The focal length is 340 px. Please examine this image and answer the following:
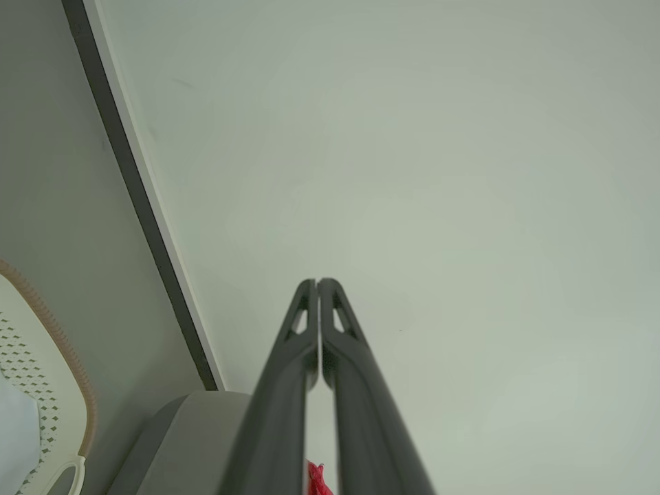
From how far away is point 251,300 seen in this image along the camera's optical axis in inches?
33.31

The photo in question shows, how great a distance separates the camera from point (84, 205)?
0.59 meters

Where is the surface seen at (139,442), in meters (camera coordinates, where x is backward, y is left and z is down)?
(-0.633, 0.389, 0.399)

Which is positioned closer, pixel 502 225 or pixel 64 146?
pixel 64 146

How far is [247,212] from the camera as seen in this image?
0.74 metres

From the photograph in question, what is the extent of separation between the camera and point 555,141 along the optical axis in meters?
0.65

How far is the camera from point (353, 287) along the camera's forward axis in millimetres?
811

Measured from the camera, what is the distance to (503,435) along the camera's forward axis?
102.8cm

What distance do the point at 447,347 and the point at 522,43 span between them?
2.226 ft

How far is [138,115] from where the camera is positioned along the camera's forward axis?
0.65 m

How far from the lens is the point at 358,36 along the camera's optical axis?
58.5 cm

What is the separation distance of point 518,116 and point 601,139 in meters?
0.17

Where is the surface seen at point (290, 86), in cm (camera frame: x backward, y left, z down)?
(-62.3, 7.3, -29.6)

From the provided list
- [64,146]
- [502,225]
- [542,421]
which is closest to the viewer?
[64,146]

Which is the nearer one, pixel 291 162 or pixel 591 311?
pixel 291 162

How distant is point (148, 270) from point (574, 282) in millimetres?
993

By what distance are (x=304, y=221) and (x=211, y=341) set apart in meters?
0.46

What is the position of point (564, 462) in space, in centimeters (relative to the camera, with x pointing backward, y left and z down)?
(-106.9, -76.9, 70.5)

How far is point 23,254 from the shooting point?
469 millimetres

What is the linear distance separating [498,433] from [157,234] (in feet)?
3.75

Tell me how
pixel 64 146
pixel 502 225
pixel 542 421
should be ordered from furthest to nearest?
pixel 542 421 → pixel 502 225 → pixel 64 146

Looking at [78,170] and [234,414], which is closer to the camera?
[78,170]

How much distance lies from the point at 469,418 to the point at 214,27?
1177mm
